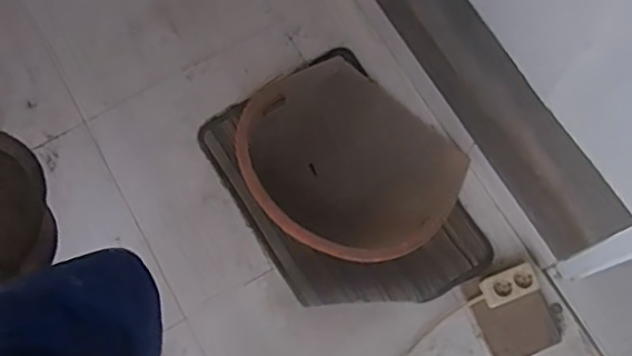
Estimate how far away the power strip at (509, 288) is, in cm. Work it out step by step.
Endpoints: (482, 296), (535, 274)
True size ≈ 11.3 cm
Size in pixels = sqrt((535 - 482)^2 + (296 - 274)^2) = 57 px
Focal length ≈ 650 px
Distance from the camera = focal length * true size / size in pixels = 650 * 11.3 / 57 = 128.9 cm
